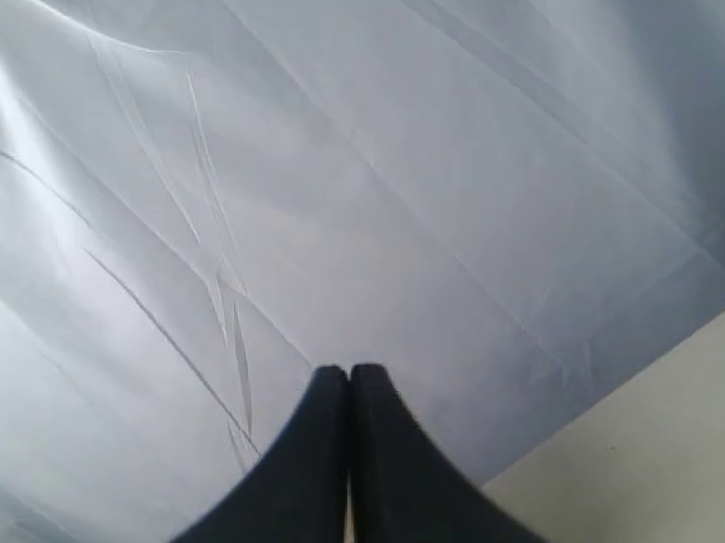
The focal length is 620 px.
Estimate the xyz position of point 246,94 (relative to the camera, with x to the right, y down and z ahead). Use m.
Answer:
(-0.144, -0.219, 0.758)

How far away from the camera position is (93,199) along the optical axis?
0.820 m

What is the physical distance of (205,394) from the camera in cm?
87.5

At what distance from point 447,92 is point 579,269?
0.884 feet

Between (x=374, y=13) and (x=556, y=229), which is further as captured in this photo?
(x=556, y=229)

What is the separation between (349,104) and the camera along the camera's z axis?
748mm

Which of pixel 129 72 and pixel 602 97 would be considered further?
pixel 129 72

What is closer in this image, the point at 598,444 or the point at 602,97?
the point at 598,444

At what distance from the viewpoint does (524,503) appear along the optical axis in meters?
0.618

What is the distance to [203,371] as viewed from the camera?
867 millimetres

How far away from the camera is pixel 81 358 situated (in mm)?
886

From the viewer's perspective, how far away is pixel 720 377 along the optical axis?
1.828 ft

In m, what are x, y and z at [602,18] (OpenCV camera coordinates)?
(0.269, -0.285, 0.695)

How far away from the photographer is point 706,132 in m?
0.712

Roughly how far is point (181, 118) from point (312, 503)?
76.9cm

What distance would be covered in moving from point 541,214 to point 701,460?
0.346 meters

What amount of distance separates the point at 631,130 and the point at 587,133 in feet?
0.158

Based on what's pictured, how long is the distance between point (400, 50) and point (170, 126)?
305 mm

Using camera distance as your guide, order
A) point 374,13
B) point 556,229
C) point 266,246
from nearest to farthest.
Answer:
point 374,13 < point 556,229 < point 266,246

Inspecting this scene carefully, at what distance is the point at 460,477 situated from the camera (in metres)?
0.079

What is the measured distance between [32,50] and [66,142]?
4.65 inches

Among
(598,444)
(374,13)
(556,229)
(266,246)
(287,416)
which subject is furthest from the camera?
(287,416)

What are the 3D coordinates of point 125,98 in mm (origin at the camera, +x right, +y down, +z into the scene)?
(-301, -220, 776)
